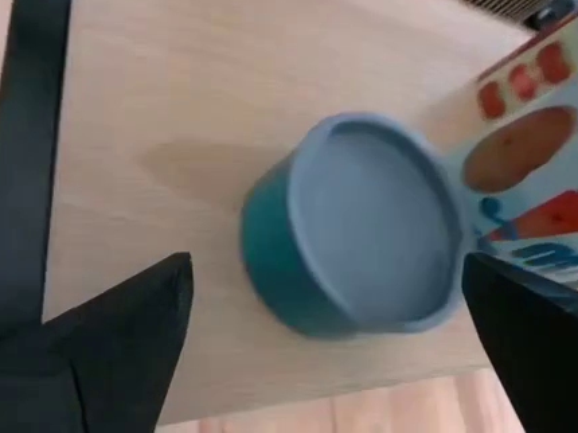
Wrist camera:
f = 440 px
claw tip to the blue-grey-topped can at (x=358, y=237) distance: 0.02 meters
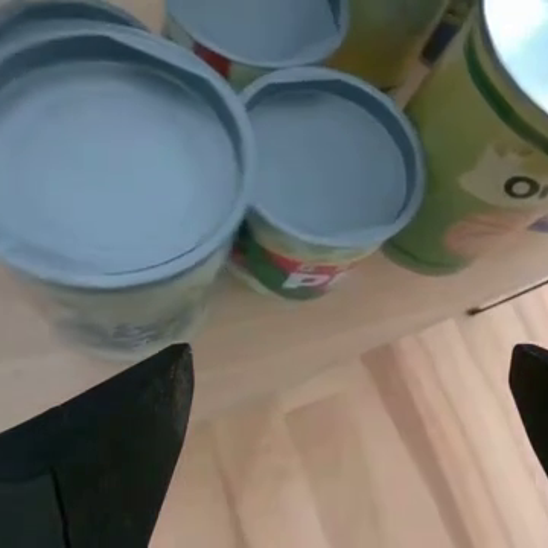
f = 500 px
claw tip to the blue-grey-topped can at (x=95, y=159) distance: 0.07 meters
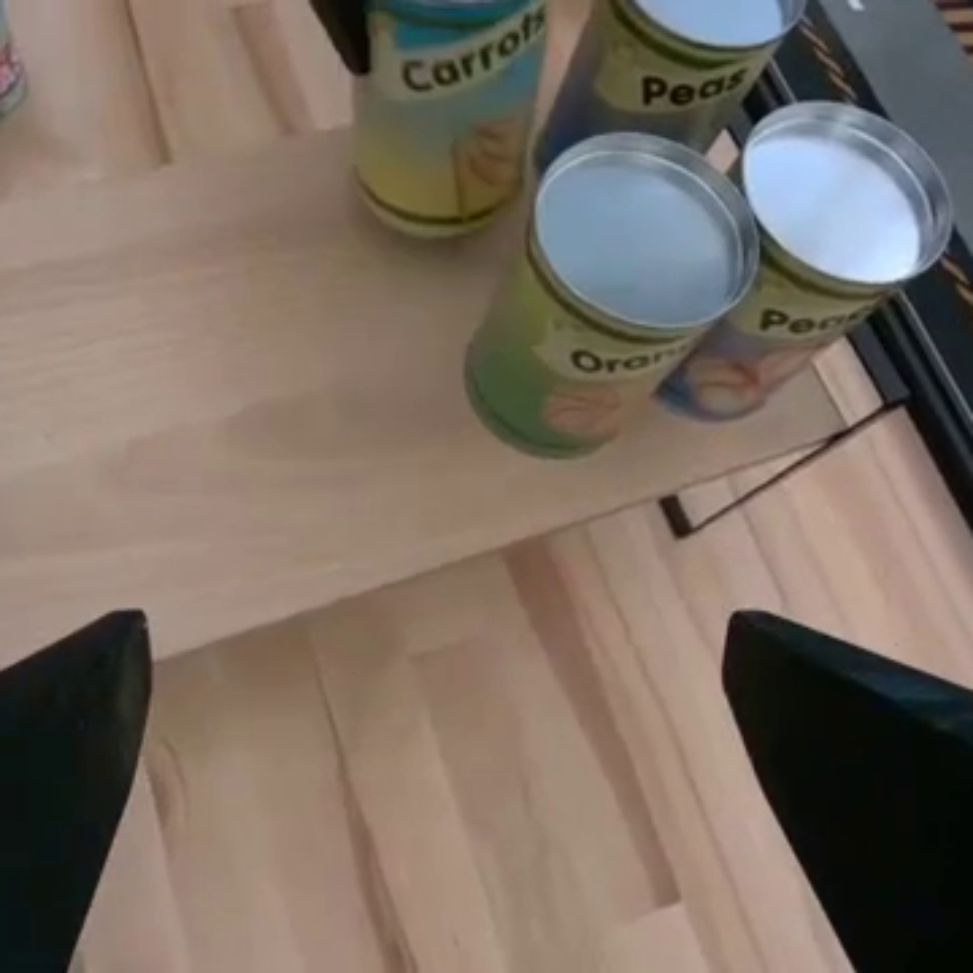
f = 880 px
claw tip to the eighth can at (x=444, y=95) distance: 0.23 meters
